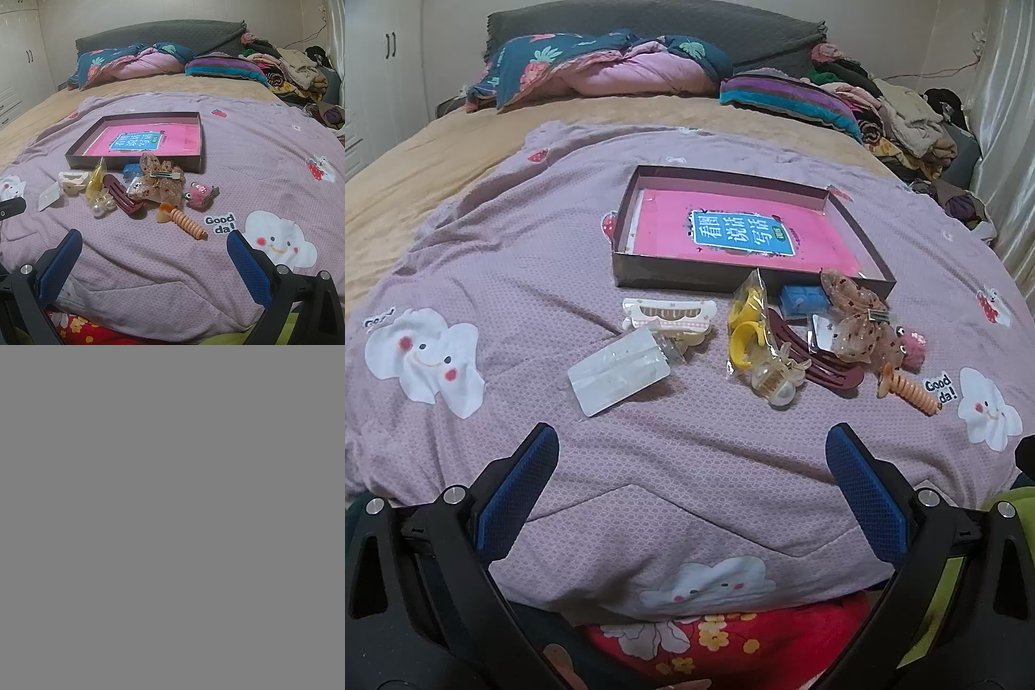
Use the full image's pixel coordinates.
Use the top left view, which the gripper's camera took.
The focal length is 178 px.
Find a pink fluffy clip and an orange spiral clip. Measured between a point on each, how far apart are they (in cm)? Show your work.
Pink fluffy clip: pixel (200, 193), depth ≈ 26.2 cm
Orange spiral clip: pixel (185, 219), depth ≈ 24.7 cm
Offset in the image plane ≈ 4.4 cm
Depth offset = 26.2 − 24.7 = 1.5 cm
Straight-line distance = √(offset in the image plane² + depth offset²) = √(4.4² + 1.5²) = 4.6 cm
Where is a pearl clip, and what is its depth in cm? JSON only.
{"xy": [101, 205], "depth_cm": 28.0}
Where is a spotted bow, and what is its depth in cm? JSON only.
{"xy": [162, 177], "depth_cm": 27.5}
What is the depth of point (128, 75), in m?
1.227
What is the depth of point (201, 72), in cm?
106.6
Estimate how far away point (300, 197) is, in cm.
24.6
